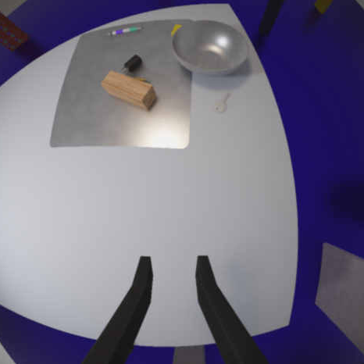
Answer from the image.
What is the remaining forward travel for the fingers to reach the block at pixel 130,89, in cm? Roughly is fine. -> Still 30 cm.
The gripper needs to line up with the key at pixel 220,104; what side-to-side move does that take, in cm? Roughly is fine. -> About 10 cm right, I think.
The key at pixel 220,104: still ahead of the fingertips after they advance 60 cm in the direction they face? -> No.
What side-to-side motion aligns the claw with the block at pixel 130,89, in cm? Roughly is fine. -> Probably 8 cm left.
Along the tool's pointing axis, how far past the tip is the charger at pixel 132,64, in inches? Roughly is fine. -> 14 in or so.
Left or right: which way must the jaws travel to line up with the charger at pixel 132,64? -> Left, no doubt.
